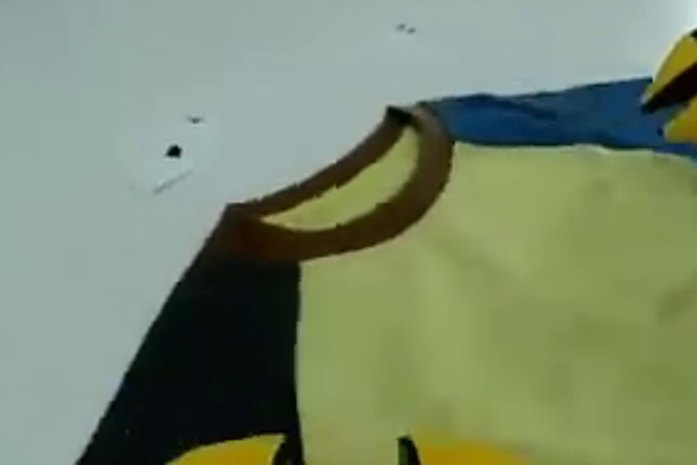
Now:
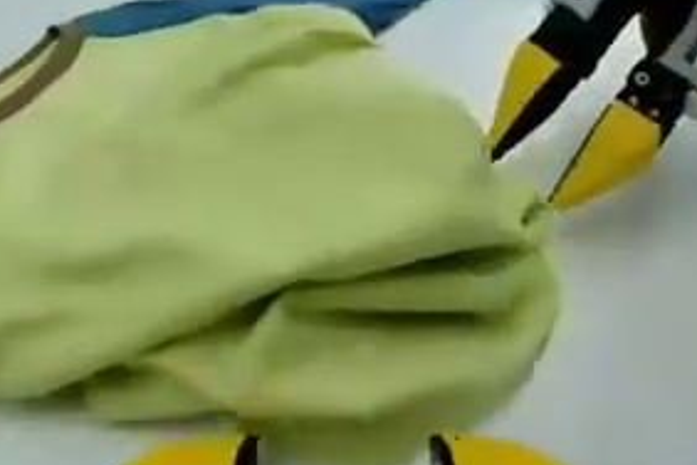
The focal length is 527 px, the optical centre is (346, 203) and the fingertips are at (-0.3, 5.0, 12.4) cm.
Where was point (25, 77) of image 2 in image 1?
[395, 182]
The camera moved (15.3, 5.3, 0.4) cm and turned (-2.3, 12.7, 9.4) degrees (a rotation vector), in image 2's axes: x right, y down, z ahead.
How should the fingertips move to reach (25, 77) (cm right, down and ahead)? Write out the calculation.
Same point in image 1: (395, 182)
Lens distortion: too large to triangulate
Depth by eye ~ 26.7 cm
Right of the camera ~ -19.2 cm
Down from the camera ~ -7.5 cm
Offset = (right, down, depth) - fingertips = (-19.2, -7.5, 26.7) - (-0.3, 5.0, 12.4) = (-18.9, -12.5, 14.3) cm
Between the fingers? no
